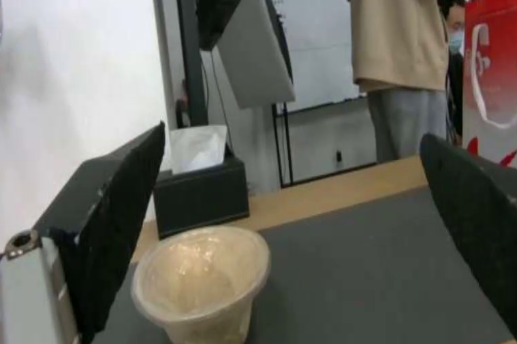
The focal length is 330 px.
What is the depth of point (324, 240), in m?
0.555
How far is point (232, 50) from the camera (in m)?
2.065
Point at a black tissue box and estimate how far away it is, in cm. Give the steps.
Pixel: (208, 196)
Endpoints: (155, 207), (246, 185)
Size in the image = √((246 − 155)² + (207 − 185)²) = 94 px
Real size ≈ 19.4 cm
Distance from the camera = focal length × real size ÷ size in the image = 330 × 19.4 ÷ 94 = 68.1 cm
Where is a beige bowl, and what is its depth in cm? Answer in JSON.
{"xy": [197, 283], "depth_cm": 42.5}
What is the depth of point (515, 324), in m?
0.084
